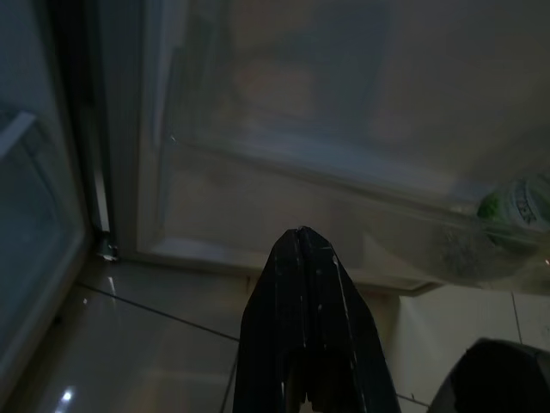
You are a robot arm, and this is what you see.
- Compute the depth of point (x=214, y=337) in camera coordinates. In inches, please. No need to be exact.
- 22 in
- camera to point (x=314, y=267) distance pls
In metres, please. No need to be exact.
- 0.08 m
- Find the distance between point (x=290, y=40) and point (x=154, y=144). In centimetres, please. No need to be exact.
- 16 cm
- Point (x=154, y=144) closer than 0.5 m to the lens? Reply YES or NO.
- YES
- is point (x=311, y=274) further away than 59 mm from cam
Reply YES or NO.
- YES
